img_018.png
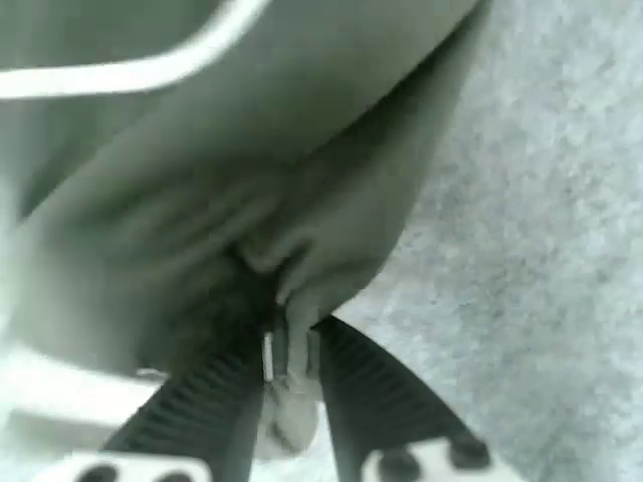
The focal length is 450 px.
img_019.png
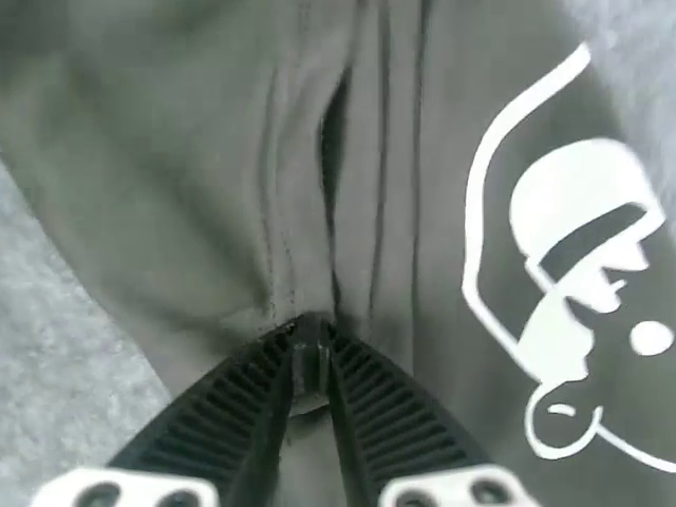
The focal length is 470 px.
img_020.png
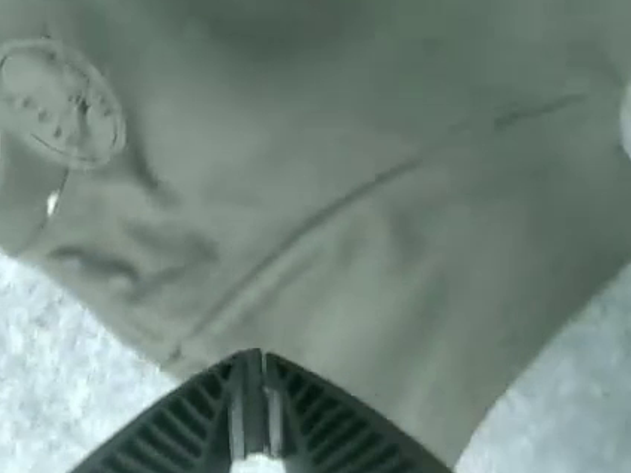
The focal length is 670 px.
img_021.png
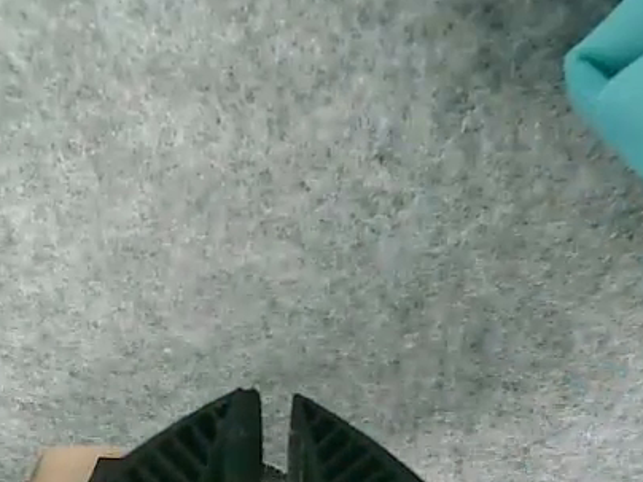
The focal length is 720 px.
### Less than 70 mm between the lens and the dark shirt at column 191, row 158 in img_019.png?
No

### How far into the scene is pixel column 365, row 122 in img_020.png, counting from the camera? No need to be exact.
About 191 mm

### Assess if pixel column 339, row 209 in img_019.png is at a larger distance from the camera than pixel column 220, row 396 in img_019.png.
Yes

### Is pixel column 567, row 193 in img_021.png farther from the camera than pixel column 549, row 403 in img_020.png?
No

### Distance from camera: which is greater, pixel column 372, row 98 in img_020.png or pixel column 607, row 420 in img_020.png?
Pixel column 607, row 420 in img_020.png

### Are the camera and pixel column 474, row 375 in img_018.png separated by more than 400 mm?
No

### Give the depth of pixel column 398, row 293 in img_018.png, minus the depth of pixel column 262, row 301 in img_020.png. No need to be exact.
-46 mm

